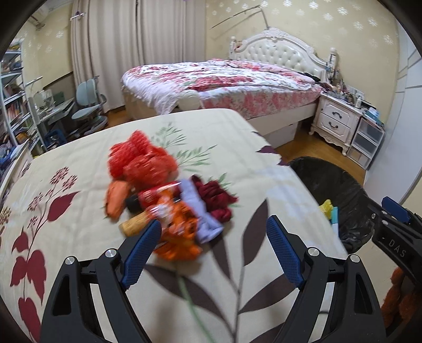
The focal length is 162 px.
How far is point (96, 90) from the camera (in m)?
1.621
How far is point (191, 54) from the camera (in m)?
2.418
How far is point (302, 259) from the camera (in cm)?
6.6
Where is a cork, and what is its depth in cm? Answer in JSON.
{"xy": [134, 224], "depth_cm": 14.1}
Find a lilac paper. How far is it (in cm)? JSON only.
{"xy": [203, 211], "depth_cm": 16.1}
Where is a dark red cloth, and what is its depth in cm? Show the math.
Position in the image: (216, 198)
Edge pixels: (191, 179), (231, 212)
Size in pixels = √((231 - 191)² + (212 - 179)²) = 52 px
True size ≈ 5.9 cm
Distance = focal length × true size / size in pixels = 162 × 5.9 / 52 = 18.4 cm
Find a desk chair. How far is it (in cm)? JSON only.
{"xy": [87, 105], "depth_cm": 166.8}
